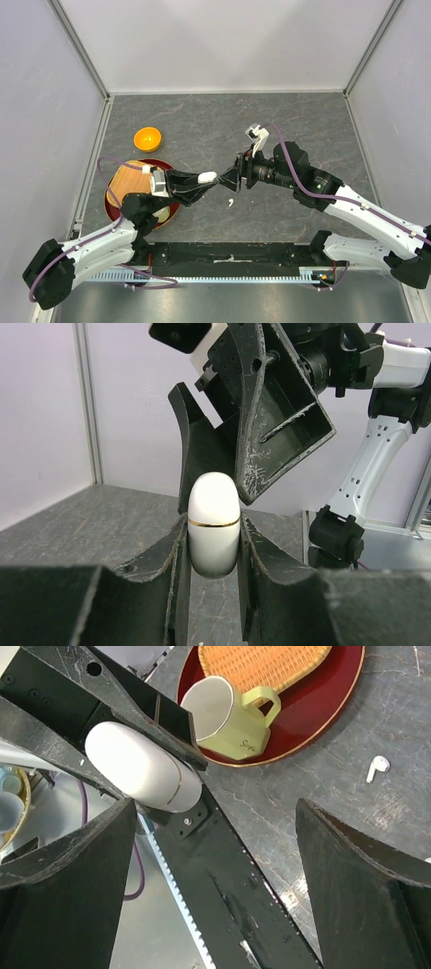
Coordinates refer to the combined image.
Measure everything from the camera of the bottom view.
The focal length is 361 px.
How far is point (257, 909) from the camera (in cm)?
42.7
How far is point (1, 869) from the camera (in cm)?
8.0
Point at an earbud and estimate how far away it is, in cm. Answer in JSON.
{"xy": [376, 768], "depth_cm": 39.3}
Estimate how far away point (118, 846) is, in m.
0.122
